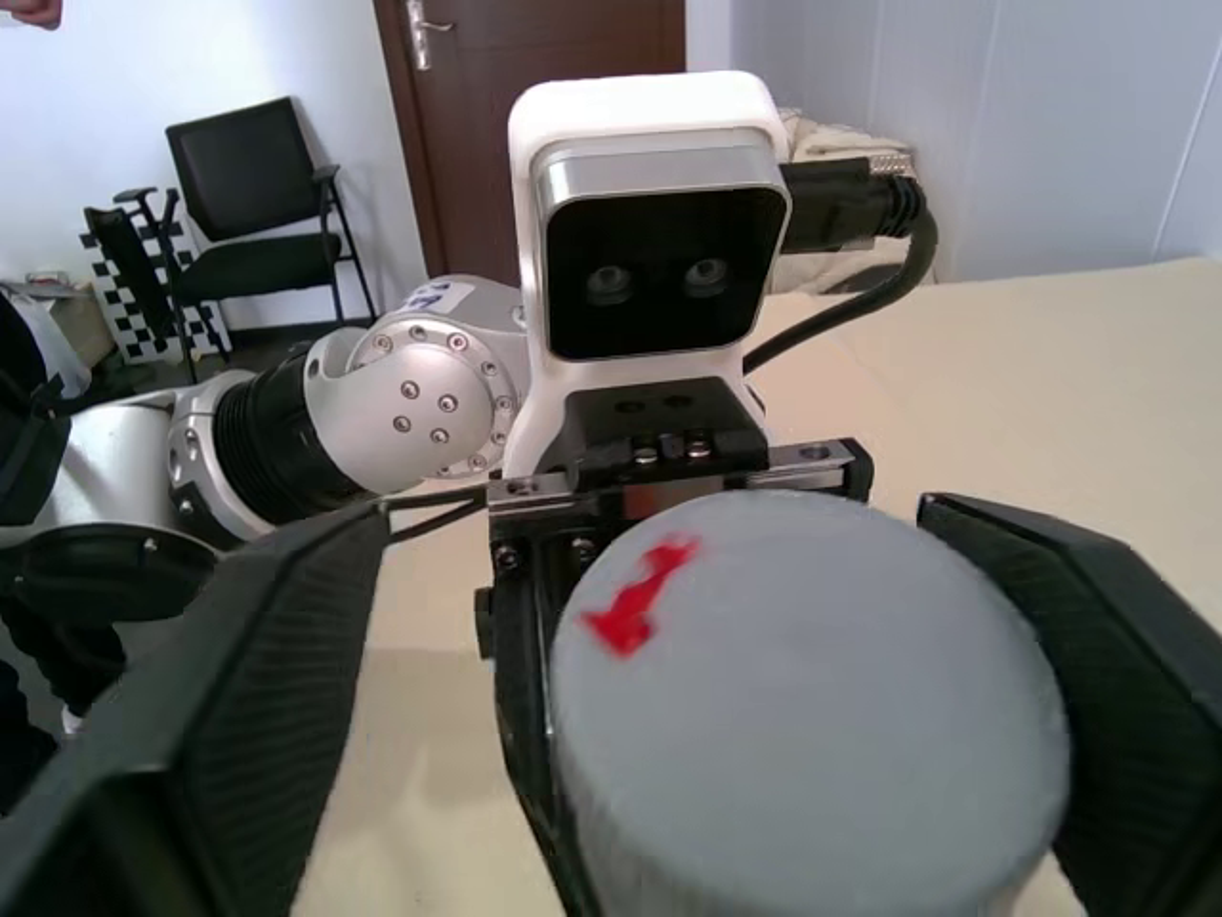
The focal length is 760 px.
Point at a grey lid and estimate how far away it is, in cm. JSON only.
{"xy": [829, 736], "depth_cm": 6.6}
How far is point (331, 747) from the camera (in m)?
0.077
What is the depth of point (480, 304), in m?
0.224
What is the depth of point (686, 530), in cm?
8.4
